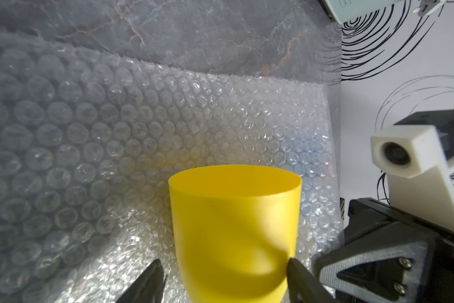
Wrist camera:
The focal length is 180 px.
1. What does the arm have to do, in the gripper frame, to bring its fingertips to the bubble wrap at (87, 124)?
Left 7.1 centimetres, then up 6.3 centimetres, then forward 2.9 centimetres
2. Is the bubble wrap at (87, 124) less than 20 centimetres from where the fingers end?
Yes
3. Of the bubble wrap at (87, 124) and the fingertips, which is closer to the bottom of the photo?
The fingertips
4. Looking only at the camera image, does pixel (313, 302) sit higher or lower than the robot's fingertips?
Lower
